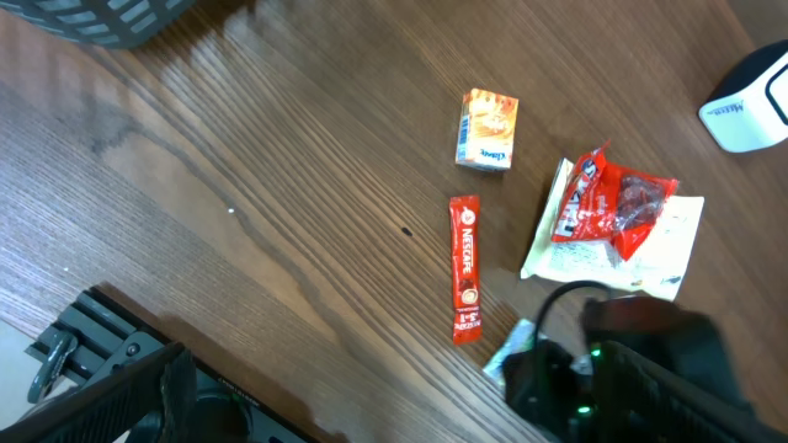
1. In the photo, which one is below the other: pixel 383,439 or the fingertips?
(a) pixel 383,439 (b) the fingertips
a
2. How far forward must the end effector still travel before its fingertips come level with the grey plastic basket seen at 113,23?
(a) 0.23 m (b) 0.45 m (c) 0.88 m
a
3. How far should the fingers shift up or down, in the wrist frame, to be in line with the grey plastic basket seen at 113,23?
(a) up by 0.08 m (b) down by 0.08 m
a
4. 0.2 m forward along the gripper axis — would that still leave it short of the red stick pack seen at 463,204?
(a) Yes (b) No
a
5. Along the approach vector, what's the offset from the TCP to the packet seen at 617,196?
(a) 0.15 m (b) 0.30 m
b
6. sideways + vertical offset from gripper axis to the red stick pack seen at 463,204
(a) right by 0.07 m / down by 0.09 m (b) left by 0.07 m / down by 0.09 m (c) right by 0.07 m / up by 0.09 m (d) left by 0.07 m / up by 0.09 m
a
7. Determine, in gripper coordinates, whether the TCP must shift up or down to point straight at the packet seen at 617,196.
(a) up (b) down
b
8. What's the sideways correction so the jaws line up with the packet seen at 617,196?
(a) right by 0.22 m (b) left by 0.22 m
a
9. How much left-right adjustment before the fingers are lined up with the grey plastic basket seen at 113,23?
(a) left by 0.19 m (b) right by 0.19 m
a
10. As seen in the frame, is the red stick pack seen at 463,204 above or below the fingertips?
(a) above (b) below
a
